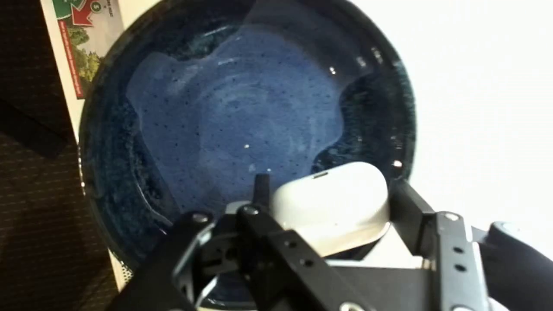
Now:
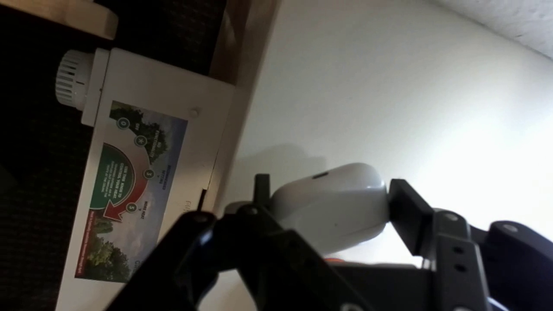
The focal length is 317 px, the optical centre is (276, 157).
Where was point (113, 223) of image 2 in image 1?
[86, 30]
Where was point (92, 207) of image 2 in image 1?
[59, 17]
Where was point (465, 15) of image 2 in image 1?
out of view
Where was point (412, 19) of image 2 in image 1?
out of view
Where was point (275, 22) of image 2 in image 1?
out of view
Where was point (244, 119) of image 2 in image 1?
out of view
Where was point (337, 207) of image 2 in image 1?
moved
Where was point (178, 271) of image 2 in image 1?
on the gripper
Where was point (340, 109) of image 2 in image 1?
out of view
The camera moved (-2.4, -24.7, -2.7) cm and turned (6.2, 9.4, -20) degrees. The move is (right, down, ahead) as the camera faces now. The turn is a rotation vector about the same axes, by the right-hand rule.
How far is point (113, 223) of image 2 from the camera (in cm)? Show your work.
Same point in image 1: (86, 30)
Lens distortion: small
Corrected for the turn = (86, 30) rotated by (-6.2, -9.4, 20) degrees = (75, -12)
Parallax in y = -12 − 223 = -235 px
Pixels from centre = -12 − 157 = -169 px
Depth = (focal length × move down − pixels from centre × move ahead) / parallax = (317 × (-24.7) − (-169) × (-2.7)) / (-235) = (-7829.9 − 456.3) / (-235) = -8286.2 / (-235) = 35.3 cm
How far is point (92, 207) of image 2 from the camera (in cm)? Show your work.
Same point in image 1: (59, 17)
Lens distortion: small
Corrected for the turn = (59, 17) rotated by (-6.2, -9.4, 20) degrees = (52, -36)
Parallax in y = -36 − 207 = -243 px
Pixels from centre = -36 − 157 = -193 px
Depth = (focal length × move down − pixels from centre × move ahead) / parallax = (317 × (-24.7) − (-193) × (-2.7)) / (-243) = (-7829.9 − 521.1) / (-243) = -8351 / (-243) = 34.4 cm
